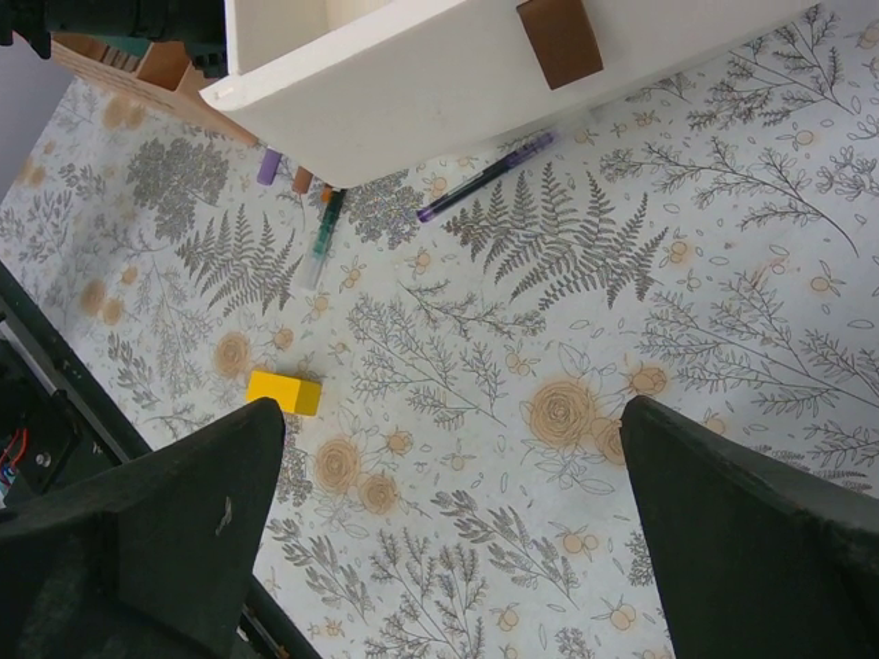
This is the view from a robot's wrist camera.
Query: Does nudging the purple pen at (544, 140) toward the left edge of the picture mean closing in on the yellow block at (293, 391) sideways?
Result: yes
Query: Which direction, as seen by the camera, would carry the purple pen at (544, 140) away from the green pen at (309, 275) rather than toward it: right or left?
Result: right
